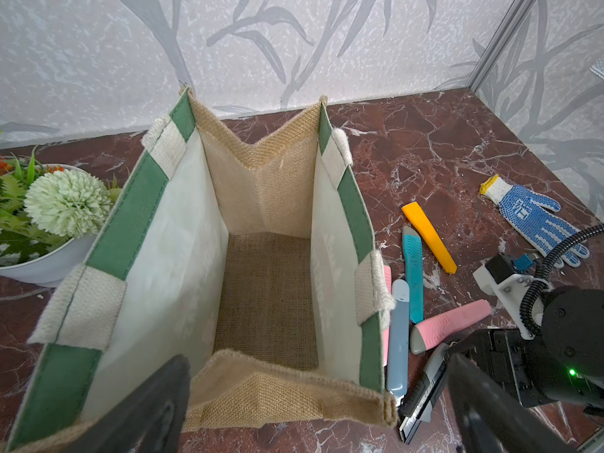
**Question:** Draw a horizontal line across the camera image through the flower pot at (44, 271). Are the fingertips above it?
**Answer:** No.

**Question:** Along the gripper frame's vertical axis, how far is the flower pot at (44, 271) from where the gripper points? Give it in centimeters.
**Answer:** Move 7.3 centimeters down.

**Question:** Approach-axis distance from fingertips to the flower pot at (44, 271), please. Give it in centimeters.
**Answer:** Roughly 15.5 centimeters ahead of the tips.

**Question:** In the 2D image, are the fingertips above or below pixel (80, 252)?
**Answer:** The fingertips appear below pixel (80, 252) in the 2D image.

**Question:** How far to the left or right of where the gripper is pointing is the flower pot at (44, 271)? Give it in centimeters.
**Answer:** I'd say 29.1 centimeters to the left.

